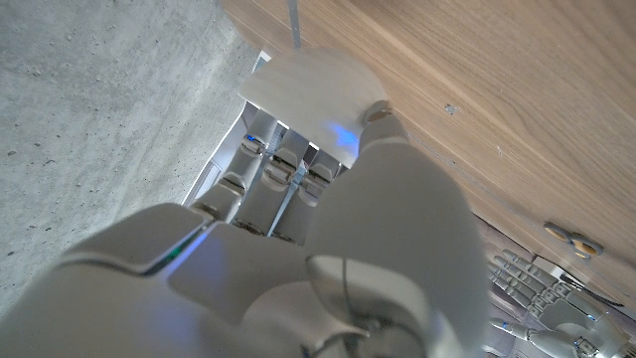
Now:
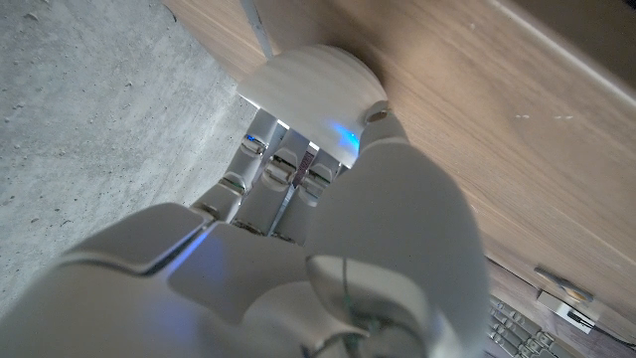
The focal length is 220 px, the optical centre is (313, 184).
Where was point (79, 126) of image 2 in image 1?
[55, 42]
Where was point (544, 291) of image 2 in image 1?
[538, 256]
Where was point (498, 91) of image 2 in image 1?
out of view
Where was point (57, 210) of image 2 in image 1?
[37, 145]
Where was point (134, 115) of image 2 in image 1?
[121, 42]
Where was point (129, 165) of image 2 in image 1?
[118, 105]
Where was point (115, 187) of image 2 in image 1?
[103, 129]
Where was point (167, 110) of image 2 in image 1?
[158, 45]
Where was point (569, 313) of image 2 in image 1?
[562, 276]
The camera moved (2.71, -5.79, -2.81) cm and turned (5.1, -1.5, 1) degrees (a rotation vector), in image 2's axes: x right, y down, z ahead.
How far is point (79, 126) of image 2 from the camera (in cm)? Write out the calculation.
In image 1: (55, 42)
Lens distortion: small, but non-square pixels can throw off triangulation
Depth by eye ≈ 34.3 cm
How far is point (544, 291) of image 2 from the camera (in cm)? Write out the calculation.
In image 1: (538, 256)
Lens distortion: small, but non-square pixels can throw off triangulation
Depth by eye ≈ 83.0 cm
